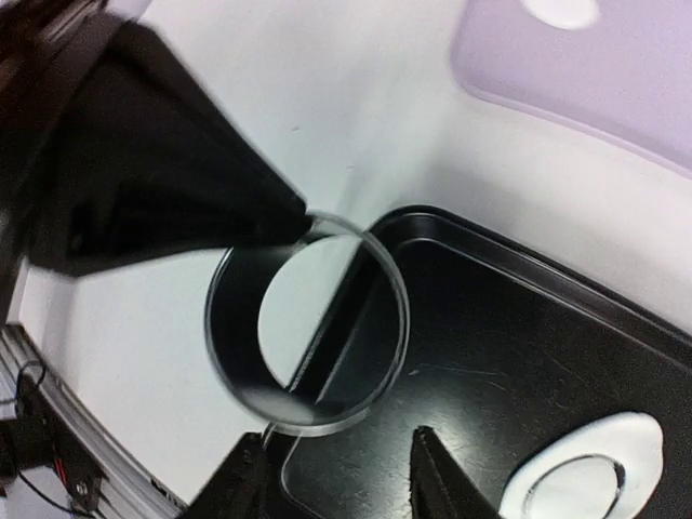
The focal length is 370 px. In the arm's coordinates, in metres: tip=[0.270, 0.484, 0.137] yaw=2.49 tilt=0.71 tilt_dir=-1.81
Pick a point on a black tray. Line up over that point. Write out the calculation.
Black tray: pixel (527, 351)
Where the gripper would land: (409, 379)
Gap right in the image ~ 0.074 m
Gap up in the image ~ 0.014 m
Image right, in the arm's axes = (cos(yaw), sin(yaw)) = (cos(2.49), sin(2.49)) = (-0.795, 0.606)
Image up, in the arm's axes = (-sin(yaw), cos(yaw)) = (-0.606, -0.795)
Move = gap right * image right + gap up * image up = 0.074 * (-0.795, 0.606) + 0.014 * (-0.606, -0.795) = (-0.067, 0.034) m
New position = tip + move = (0.270, 0.484) + (-0.067, 0.034) = (0.203, 0.518) m
Length of the move = sqrt((-0.067)**2 + 0.034**2) = 0.075 m
Lined up to begin with (within 0.02 m)? 0.075 >= 0.02, so no
